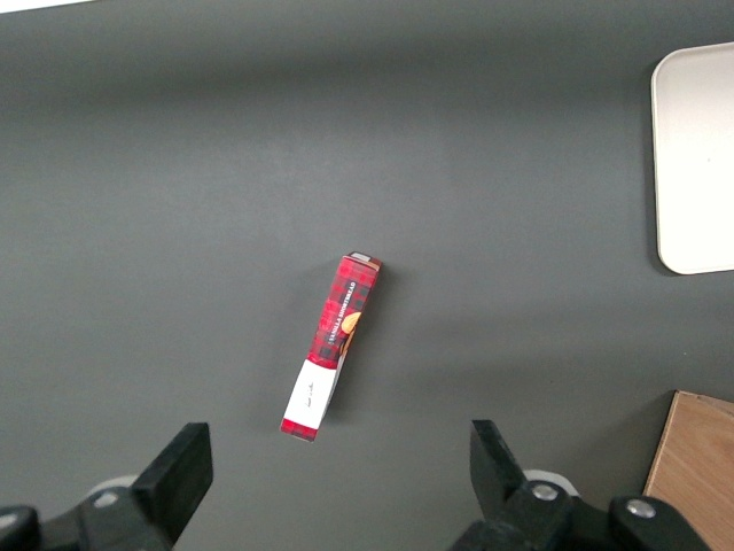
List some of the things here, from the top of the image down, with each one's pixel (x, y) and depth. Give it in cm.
1. white plastic tray: [693, 88]; 52.2 cm
2. red plaid box: [357, 273]; 48.3 cm

